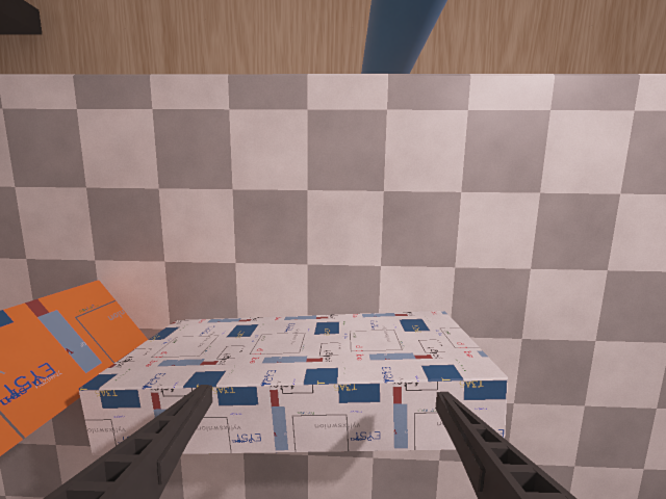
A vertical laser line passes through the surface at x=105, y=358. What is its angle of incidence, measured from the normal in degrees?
90 degrees
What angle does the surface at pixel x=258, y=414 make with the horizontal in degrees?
0 degrees
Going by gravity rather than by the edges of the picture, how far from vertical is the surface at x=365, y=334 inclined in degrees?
0 degrees
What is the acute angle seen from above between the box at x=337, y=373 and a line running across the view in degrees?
3 degrees
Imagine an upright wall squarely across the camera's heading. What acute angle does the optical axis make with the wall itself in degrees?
9 degrees
